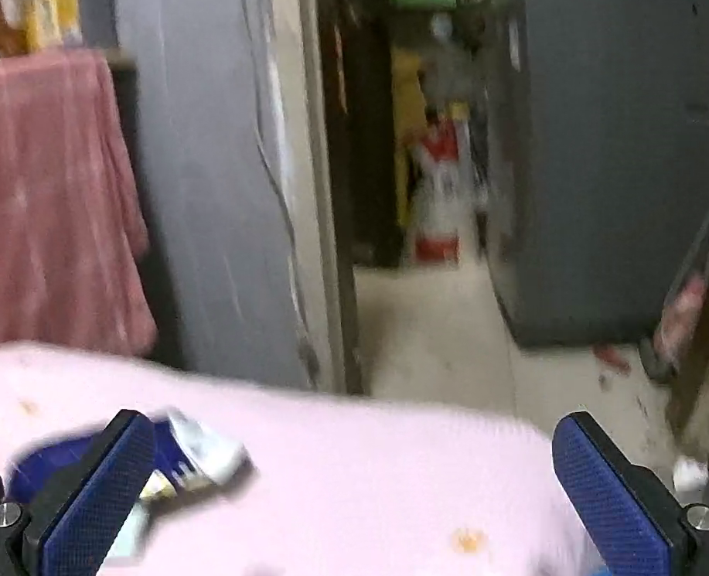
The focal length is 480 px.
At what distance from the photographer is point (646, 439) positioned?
0.800 m

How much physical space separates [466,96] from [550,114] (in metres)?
0.675

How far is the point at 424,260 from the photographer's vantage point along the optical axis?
1581 mm

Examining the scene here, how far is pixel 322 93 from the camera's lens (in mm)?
610

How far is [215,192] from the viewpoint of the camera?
64.8 cm

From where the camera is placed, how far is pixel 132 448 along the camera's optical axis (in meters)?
0.095

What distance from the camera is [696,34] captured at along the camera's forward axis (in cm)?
69.7

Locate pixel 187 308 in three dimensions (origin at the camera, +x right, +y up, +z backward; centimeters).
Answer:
(-27.3, -3.5, -74.7)

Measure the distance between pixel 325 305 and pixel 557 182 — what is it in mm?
547

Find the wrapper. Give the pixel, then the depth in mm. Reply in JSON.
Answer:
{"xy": [191, 458], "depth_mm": 199}

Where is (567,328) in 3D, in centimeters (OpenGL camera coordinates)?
(50.9, -9.8, -105.6)

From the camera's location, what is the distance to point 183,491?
207mm

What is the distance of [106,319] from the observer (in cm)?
55.1

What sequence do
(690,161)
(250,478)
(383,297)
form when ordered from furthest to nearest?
(383,297) > (690,161) > (250,478)

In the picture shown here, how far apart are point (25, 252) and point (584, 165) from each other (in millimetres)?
959

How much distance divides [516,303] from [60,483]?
1066 mm

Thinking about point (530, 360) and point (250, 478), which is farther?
point (530, 360)

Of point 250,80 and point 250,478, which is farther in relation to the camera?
point 250,80

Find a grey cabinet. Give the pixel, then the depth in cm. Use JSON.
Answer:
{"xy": [608, 164], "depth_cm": 85.7}
